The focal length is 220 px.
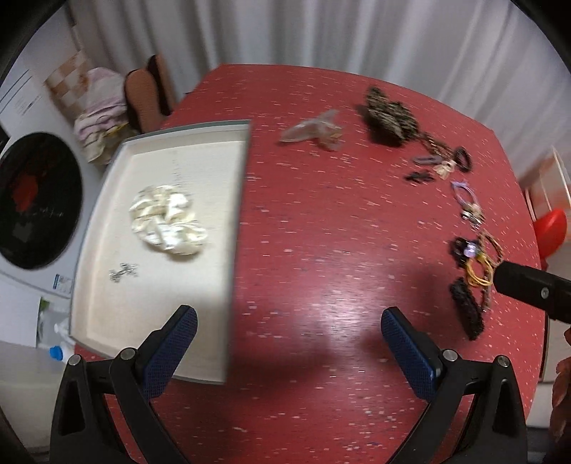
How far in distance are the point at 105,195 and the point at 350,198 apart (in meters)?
0.327

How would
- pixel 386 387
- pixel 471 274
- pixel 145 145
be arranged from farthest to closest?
1. pixel 145 145
2. pixel 471 274
3. pixel 386 387

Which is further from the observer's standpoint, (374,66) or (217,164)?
(374,66)

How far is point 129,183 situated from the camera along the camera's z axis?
248 mm

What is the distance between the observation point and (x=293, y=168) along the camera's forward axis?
0.845 feet

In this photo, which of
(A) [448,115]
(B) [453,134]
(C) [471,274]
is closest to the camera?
(C) [471,274]

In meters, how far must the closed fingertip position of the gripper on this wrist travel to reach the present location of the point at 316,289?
0.079

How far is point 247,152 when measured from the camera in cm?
24.4

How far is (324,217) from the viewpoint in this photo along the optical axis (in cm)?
23.3

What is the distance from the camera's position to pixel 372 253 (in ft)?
0.715

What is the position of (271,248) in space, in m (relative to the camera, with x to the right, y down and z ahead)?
(-0.017, 0.004, 0.220)

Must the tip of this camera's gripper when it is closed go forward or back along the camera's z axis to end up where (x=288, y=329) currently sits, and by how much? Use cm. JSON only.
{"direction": "forward", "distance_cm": 6.1}

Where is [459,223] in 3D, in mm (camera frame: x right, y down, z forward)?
(233, -28, 233)

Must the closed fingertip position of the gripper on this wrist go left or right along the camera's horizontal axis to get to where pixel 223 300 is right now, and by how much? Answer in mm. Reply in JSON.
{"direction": "left", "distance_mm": 60}

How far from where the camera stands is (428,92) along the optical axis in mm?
476

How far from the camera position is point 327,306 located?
19.9 centimetres

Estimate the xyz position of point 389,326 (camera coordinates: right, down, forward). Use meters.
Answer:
(0.050, 0.040, 0.095)

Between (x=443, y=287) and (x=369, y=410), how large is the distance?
0.510 ft

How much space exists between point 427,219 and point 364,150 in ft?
0.415

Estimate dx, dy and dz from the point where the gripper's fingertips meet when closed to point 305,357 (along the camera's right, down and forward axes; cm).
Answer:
(1.6, 6.8, 5.1)

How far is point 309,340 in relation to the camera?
0.187 meters

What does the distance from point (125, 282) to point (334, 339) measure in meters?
0.232

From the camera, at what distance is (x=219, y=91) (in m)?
0.334

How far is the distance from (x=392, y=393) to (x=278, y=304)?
151mm

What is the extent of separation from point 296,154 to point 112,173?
0.267 metres

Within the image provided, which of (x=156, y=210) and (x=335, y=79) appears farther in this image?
(x=335, y=79)

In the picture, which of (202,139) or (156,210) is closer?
(156,210)
